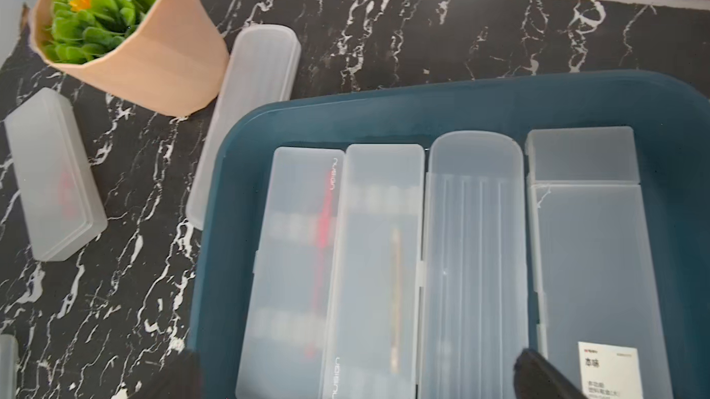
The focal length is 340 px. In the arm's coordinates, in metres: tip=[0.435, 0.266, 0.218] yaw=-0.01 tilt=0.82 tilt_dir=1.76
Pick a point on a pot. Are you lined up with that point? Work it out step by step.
Pot: pixel (158, 51)
Going straight down, the gripper lands at: (408, 326)
Error right in the image ≈ -0.190 m
Error up in the image ≈ 0.197 m
Image right, in the arm's axes = (cos(yaw), sin(yaw)) = (cos(-0.01), sin(-0.01)) = (1.000, -0.010)
Image up, in the arm's axes = (-sin(yaw), cos(yaw)) = (0.010, 1.000)
Move = error right × image right + error up × image up = -0.190 × (1.000, -0.010) + 0.197 × (0.010, 1.000) = (-0.188, 0.199) m
Target = tip + move = (0.435, 0.266) + (-0.188, 0.199) = (0.247, 0.465) m
Length of the move = √((-0.188)² + 0.199²) = 0.274 m
Lined up (within 0.02 m)? 0.274 ≥ 0.02, so no
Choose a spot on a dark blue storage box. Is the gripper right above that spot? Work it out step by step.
Dark blue storage box: pixel (709, 181)
Going straight down, the gripper lands at: (408, 326)
Error right in the image ≈ 0.190 m
Error up in the image ≈ 0.081 m
Image right, in the arm's axes = (cos(yaw), sin(yaw)) = (cos(-0.01), sin(-0.01)) = (1.000, -0.010)
Image up, in the arm's axes = (-sin(yaw), cos(yaw)) = (0.010, 1.000)
Move = error right × image right + error up × image up = 0.190 × (1.000, -0.010) + 0.081 × (0.010, 1.000) = (0.191, 0.079) m
Target = tip + move = (0.435, 0.266) + (0.191, 0.079) = (0.626, 0.345) m
Length of the move = √(0.191² + 0.079²) = 0.207 m
Lined up (within 0.02 m)? 0.207 ≥ 0.02, so no
